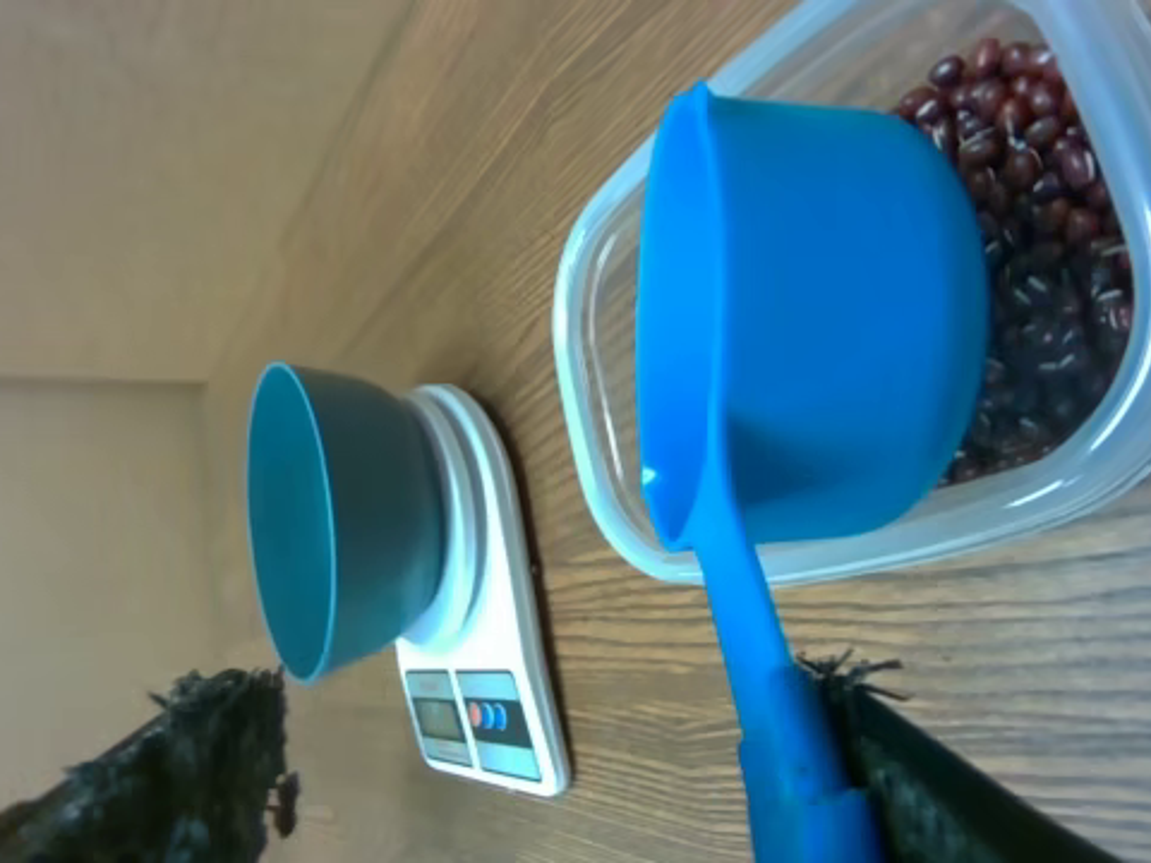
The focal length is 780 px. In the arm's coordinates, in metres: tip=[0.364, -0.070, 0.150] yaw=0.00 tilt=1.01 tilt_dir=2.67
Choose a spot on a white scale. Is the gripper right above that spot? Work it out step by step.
White scale: pixel (475, 682)
Going straight down, the gripper lands at: (1091, 561)
Error right in the picture ≈ -0.278 m
Error up in the picture ≈ -0.109 m
Picture right, in the arm's axes = (cos(yaw), sin(yaw)) = (cos(0.00), sin(0.00)) = (1.000, 0.000)
Picture up, in the arm's axes = (-sin(yaw), cos(yaw)) = (0.000, 1.000)
Move = error right × picture right + error up × picture up = -0.278 × (1.000, 0.000) + (-0.109) × (0.000, 1.000) = (-0.278, -0.109) m
Goal = tip + move = (0.364, -0.070) + (-0.278, -0.109) = (0.086, -0.179) m
Distance to move = √((-0.278)² + (-0.109)²) = 0.299 m
Lined up (within 0.02 m)? 0.299 ≥ 0.02, so no
